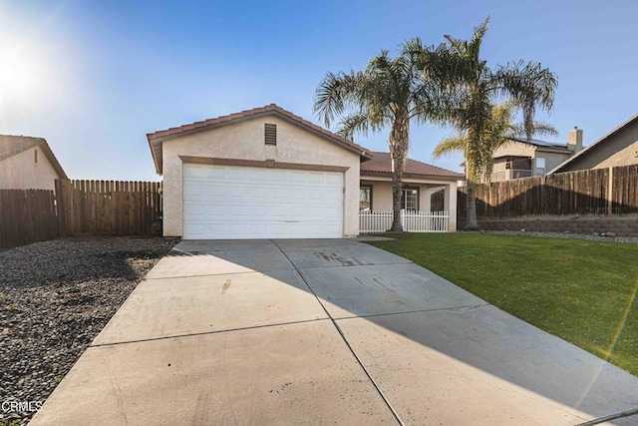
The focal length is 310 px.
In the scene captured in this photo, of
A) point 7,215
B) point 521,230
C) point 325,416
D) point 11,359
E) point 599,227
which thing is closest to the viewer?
point 325,416

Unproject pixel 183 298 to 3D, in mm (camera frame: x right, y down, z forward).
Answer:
(-2044, 1297, 4727)

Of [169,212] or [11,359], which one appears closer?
[11,359]

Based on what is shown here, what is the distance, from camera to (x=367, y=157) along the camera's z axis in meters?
12.1

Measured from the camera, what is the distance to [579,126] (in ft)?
87.6

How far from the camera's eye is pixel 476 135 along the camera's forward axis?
46.1 feet

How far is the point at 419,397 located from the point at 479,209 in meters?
19.4

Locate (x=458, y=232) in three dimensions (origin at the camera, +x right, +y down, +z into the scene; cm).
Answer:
(675, 97, 1516)

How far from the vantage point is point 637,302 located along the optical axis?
15.6ft

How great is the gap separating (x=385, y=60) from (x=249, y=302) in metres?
11.6

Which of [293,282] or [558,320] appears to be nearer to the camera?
[558,320]

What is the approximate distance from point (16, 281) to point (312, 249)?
5951 millimetres

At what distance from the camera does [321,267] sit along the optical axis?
21.7 feet

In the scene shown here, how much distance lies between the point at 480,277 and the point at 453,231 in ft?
34.8

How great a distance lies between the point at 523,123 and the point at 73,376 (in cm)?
1867

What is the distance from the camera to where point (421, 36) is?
12891 mm

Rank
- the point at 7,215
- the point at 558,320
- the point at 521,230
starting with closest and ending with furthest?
1. the point at 558,320
2. the point at 7,215
3. the point at 521,230

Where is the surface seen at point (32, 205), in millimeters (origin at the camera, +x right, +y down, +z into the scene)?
(-9887, -275, 10773)

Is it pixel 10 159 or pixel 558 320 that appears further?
pixel 10 159

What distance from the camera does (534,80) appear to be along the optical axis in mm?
14164

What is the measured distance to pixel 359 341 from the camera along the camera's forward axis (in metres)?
3.53

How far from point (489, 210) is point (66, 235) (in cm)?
2086

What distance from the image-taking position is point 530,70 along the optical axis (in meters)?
14.2
